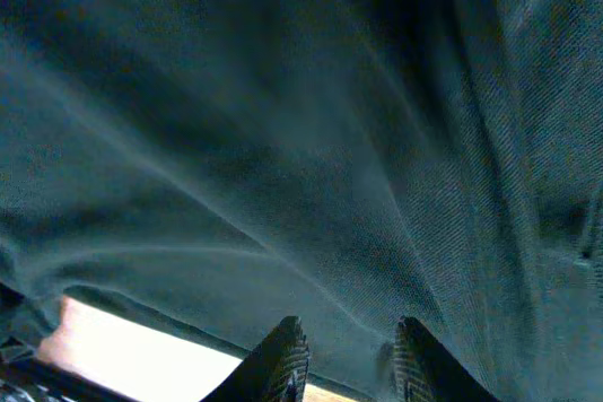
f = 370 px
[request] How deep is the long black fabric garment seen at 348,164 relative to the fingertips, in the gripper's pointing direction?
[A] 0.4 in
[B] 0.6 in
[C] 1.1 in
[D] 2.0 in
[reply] D
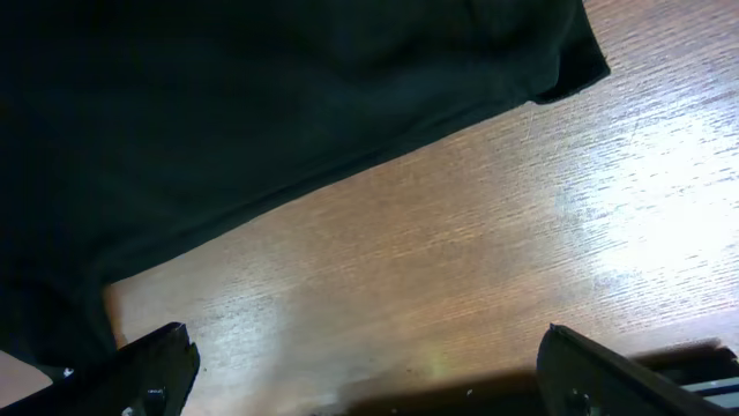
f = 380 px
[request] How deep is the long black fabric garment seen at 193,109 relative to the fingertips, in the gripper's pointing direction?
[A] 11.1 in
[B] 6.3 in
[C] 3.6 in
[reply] B
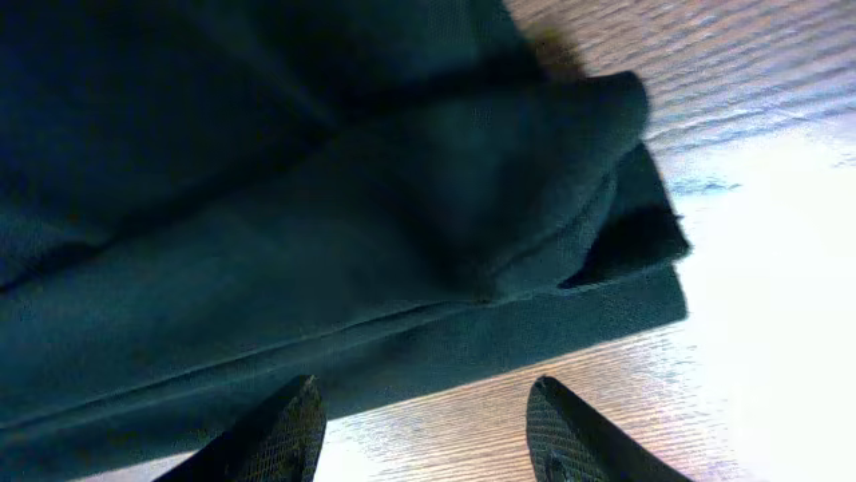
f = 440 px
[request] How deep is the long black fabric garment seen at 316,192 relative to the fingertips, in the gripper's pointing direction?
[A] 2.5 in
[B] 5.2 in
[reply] A
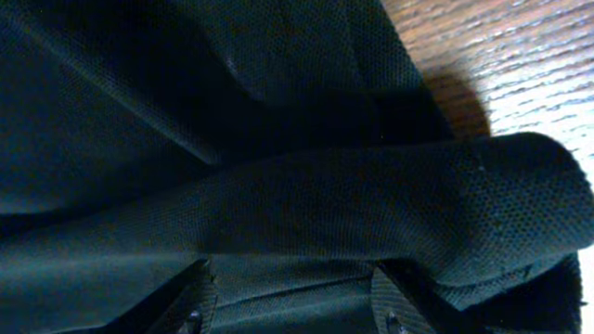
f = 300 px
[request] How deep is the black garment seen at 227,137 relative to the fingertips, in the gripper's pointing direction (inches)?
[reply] 0.5 in.
